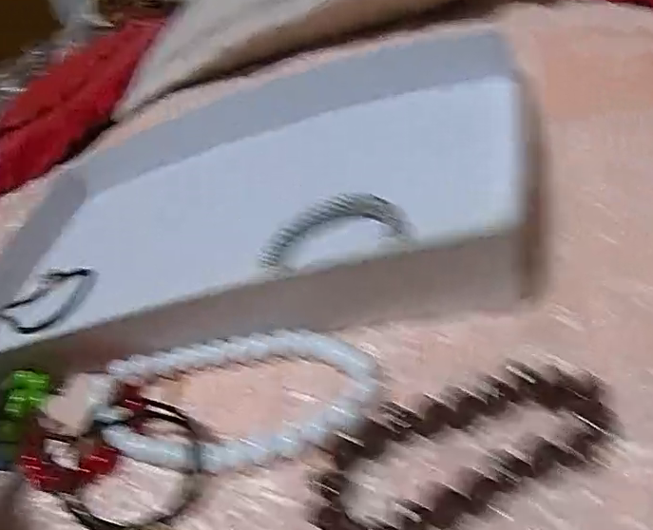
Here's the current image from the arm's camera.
- Estimate the true distance between pixel (580, 487) and pixel (175, 307). Report lengths in inches.
- approx. 6.1 inches
- does pixel (534, 463) sit closer to the lens than pixel (20, 274) does
- yes
- What's the depth to pixel (317, 96), in inches?
- approx. 14.9 inches
- Looking at this photo, what's the depth of pixel (580, 487), in inches?
- approx. 5.0 inches
- Give the range difference of pixel (118, 247) relative to pixel (317, 292). Report lengths in inches.
- approx. 6.0 inches
- What distance separates pixel (175, 307) from the camera, in inches?
- approx. 8.5 inches
